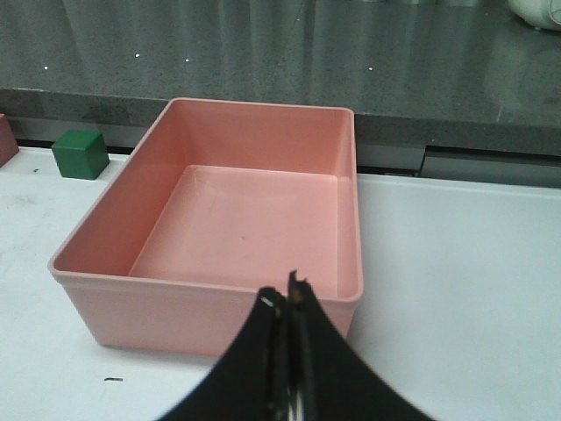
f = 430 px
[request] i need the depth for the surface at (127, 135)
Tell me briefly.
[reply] The surface at (127, 135) has a depth from the camera of 62.9 cm.
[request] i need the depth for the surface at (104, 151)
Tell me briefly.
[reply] The surface at (104, 151) has a depth from the camera of 61.4 cm.
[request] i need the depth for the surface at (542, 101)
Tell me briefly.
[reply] The surface at (542, 101) has a depth from the camera of 60.7 cm.
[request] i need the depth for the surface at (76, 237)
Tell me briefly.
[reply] The surface at (76, 237) has a depth from the camera of 36.6 cm.
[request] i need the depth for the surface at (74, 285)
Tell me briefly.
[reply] The surface at (74, 285) has a depth from the camera of 33.6 cm.
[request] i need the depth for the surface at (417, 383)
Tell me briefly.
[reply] The surface at (417, 383) has a depth from the camera of 37.3 cm.
